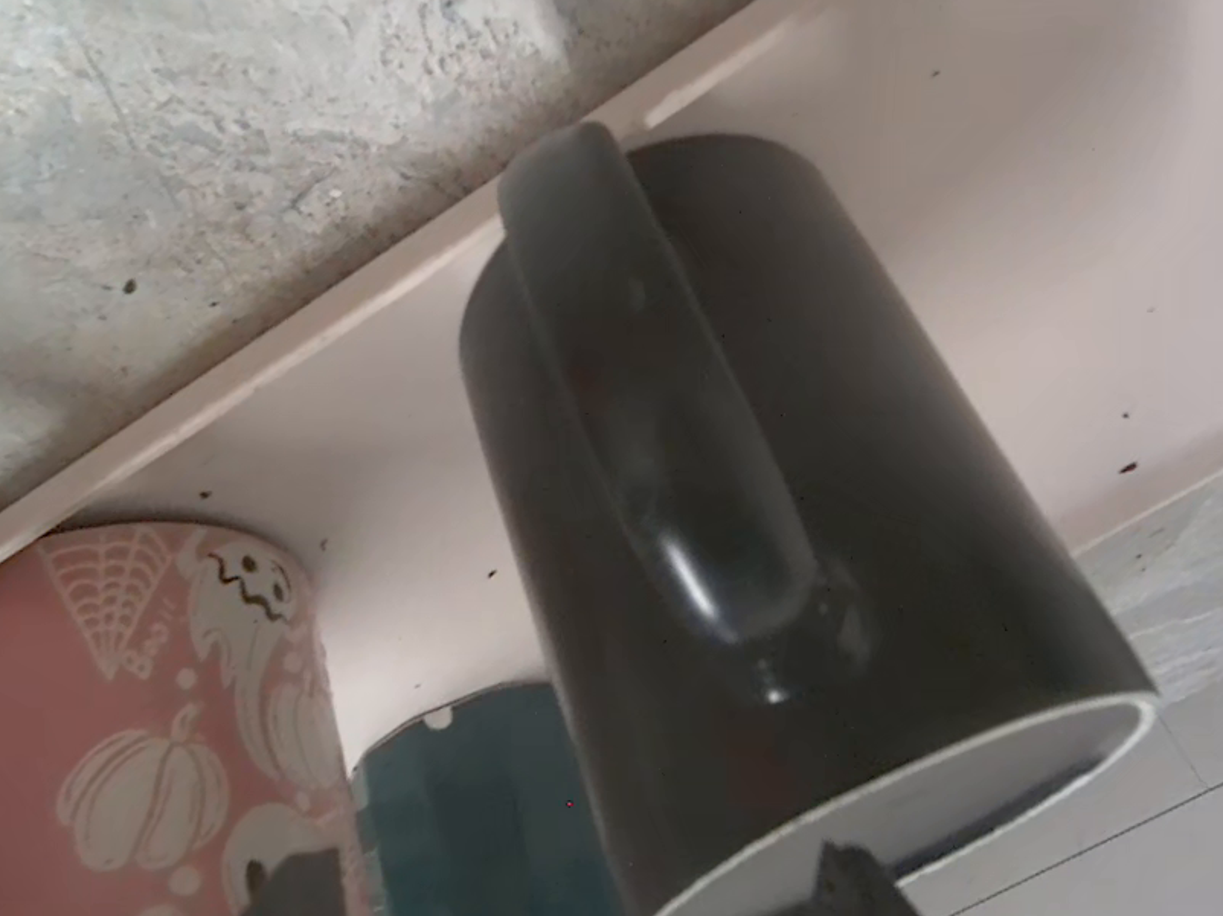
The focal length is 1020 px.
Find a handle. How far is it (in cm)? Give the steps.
Pixel: (694, 482)
Endpoints: (537, 145), (766, 642)
Apparent size = sqrt((766 - 537)**2 + (642 - 145)**2) = 547 px
Real size ~ 5.8 cm
Distance from the camera = focal length * real size / apparent size = 1020 * 5.8 / 547 = 10.8 cm
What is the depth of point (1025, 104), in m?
0.20
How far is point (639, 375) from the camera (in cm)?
10.2
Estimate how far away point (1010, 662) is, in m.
0.12
